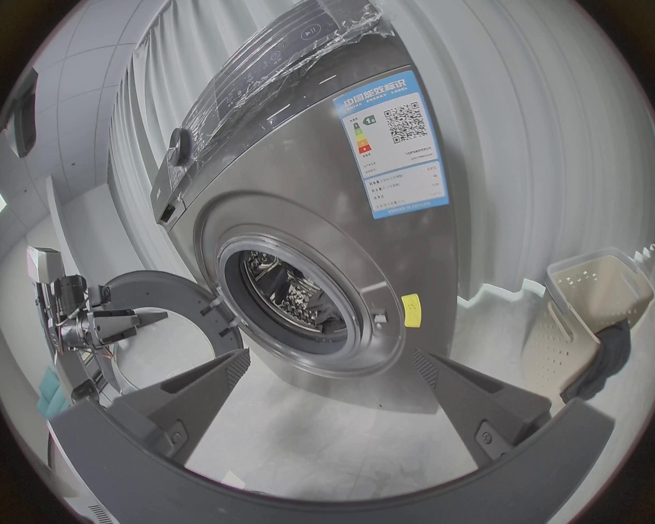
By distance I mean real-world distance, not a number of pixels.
The vector from the spot at (290, 368) to the spot at (205, 320) has a length of 28.3 cm.
In camera coordinates, the spot at (276, 348) has a depth of 42.9 cm.
The distance from the camera to the spot at (249, 239) is 24.2 cm.
Along the camera's viewing axis, the spot at (205, 320) is 37.1 cm out.
Along the camera's viewing axis, the spot at (363, 342) is 26.4 cm out.
The spot at (249, 239) and the spot at (432, 340) are 28.7 cm apart.
The image puts the spot at (432, 340) at a depth of 19.9 cm.
